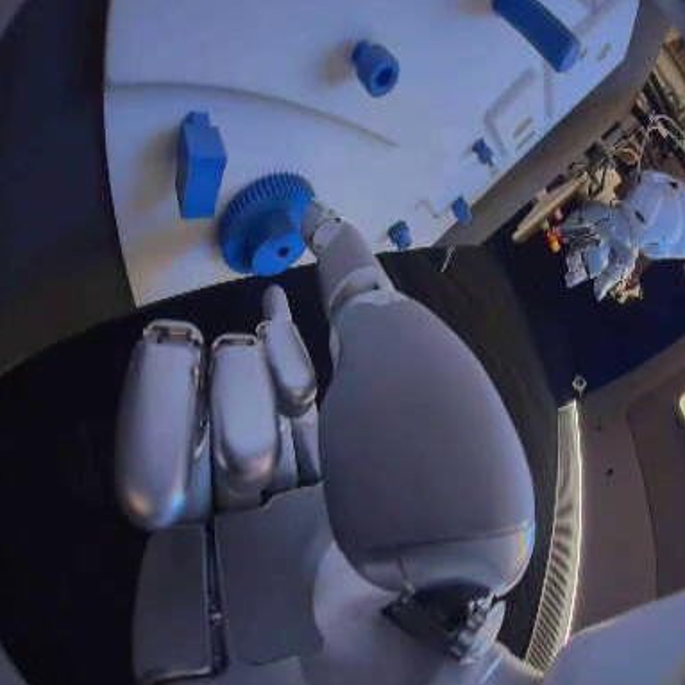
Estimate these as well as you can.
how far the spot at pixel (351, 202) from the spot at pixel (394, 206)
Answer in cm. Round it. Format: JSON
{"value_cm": 6}
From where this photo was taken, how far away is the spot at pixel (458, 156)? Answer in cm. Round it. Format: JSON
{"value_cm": 17}
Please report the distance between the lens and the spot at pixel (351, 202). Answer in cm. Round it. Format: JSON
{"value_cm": 16}
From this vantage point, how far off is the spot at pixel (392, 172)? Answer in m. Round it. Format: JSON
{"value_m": 0.15}
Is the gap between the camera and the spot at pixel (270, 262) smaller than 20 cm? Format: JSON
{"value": true}
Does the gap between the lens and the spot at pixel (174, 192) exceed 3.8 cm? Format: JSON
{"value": true}
